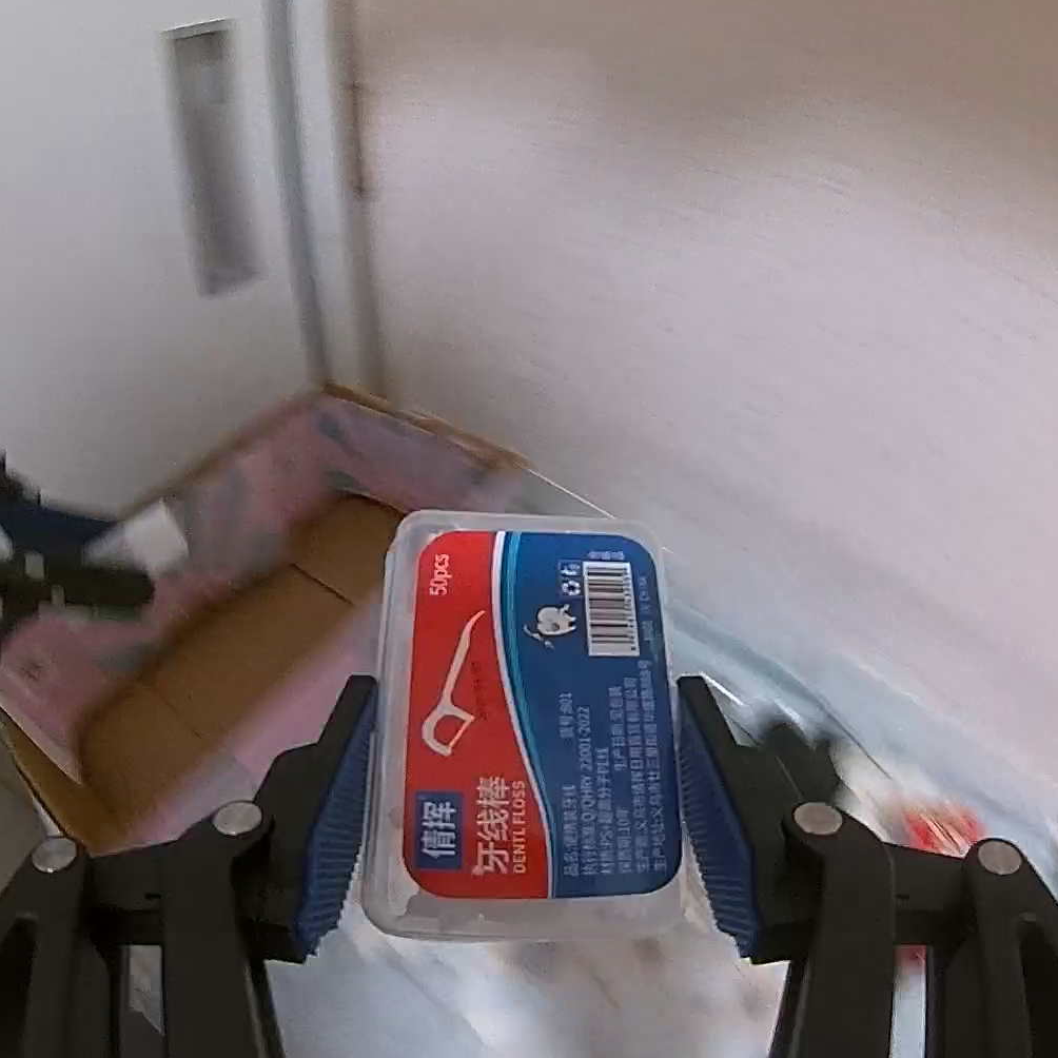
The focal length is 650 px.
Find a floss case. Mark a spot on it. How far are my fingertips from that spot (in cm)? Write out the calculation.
Where the fingertips would meet: pixel (524, 710), depth: about 12.9 cm
Floss case: pixel (522, 729), depth: about 10.5 cm
Forward = object depth - fingertip depth = 10.5 - 12.9 = -2.4 cm
Right of the fingertips: about -0.1 cm
Down from the fingertips: about -0.4 cm
Total distance = sqrt(forward^2 + right^2 + down^2) = sqrt((-2.4)^2 + (-0.1)^2 + (-0.4)^2) = 2.4 cm
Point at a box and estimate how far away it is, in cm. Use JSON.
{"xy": [269, 643], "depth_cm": 39.1}
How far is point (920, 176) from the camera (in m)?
0.193
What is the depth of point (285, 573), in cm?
43.4
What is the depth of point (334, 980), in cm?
25.3
